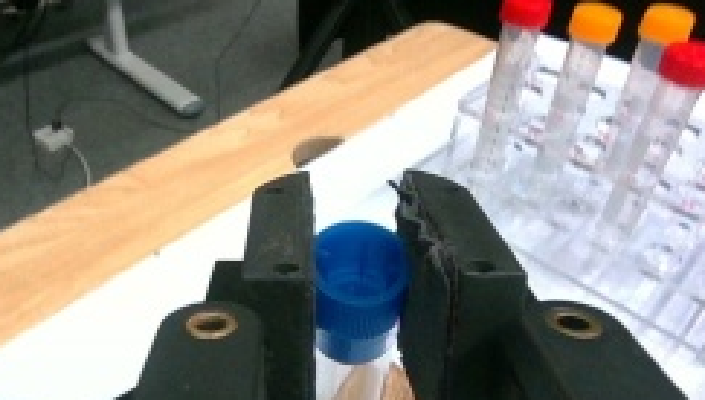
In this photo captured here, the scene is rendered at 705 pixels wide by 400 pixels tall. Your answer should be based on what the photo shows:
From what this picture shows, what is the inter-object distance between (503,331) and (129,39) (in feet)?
6.52

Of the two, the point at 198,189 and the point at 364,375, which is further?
the point at 198,189

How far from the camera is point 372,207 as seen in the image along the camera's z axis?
0.37m

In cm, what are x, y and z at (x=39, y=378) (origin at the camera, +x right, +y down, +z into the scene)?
(-13.5, 7.7, 26.0)

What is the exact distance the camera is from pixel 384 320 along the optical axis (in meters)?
0.09

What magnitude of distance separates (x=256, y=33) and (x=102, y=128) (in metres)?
0.66

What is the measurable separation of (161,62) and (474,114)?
1599 millimetres

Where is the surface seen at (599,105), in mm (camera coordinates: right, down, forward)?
(126, -48, 336)

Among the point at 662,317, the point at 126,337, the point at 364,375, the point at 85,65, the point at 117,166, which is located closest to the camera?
the point at 364,375

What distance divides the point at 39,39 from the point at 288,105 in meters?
1.66

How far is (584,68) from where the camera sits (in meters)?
0.31

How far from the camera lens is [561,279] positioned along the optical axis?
1.086 ft

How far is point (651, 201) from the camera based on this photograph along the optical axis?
288 millimetres

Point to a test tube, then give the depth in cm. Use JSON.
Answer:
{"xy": [355, 323], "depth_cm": 8.8}

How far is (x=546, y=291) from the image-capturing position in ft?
1.07

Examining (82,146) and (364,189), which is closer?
(364,189)

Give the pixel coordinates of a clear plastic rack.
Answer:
(683,250)

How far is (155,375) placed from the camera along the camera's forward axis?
0.06 metres

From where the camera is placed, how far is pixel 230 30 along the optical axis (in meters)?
1.96
